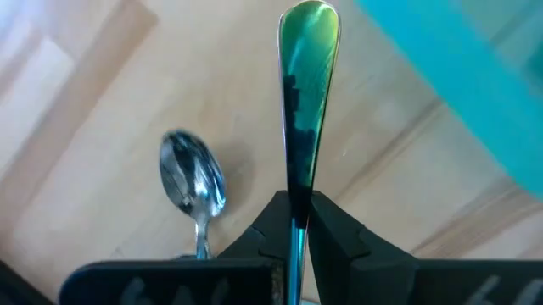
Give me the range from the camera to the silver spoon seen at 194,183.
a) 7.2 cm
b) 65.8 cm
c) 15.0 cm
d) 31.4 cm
c

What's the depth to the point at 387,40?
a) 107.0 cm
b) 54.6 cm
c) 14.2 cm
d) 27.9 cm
c

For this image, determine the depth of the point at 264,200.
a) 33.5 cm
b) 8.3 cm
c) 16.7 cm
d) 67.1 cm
c

